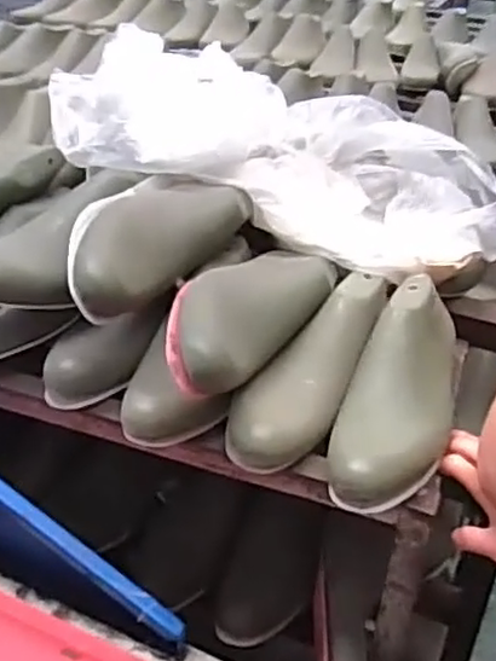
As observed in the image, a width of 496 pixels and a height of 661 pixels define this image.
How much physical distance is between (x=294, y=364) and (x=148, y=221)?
179 mm

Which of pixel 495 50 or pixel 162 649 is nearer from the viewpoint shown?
pixel 162 649

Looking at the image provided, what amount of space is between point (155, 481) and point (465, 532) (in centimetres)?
61.7

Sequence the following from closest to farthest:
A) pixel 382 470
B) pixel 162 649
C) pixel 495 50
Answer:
pixel 382 470 < pixel 162 649 < pixel 495 50

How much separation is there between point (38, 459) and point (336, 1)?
1.49 m

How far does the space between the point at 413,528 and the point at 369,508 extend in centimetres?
4.1

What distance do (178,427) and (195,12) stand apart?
4.386 ft

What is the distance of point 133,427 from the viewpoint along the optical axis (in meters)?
0.66

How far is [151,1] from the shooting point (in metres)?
1.74

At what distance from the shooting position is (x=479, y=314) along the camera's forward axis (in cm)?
84.7

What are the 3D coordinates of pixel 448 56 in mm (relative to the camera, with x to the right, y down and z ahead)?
(410, -562, 1555)

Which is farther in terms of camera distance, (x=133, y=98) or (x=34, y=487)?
(x=34, y=487)

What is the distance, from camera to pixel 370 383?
670mm

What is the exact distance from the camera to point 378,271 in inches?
31.20

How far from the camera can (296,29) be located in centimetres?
164.7

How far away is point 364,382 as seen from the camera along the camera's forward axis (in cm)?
67.4

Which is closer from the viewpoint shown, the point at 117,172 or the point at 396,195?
the point at 117,172

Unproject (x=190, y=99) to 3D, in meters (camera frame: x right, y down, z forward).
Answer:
(-0.060, -0.241, 0.792)

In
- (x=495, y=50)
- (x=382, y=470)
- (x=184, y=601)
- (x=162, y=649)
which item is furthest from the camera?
(x=495, y=50)

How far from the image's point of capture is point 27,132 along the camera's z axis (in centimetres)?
108.4

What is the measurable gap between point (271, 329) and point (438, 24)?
137.3cm

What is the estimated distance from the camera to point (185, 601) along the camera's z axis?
83.2cm

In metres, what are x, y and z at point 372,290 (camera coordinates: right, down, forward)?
(0.119, -0.039, 0.749)
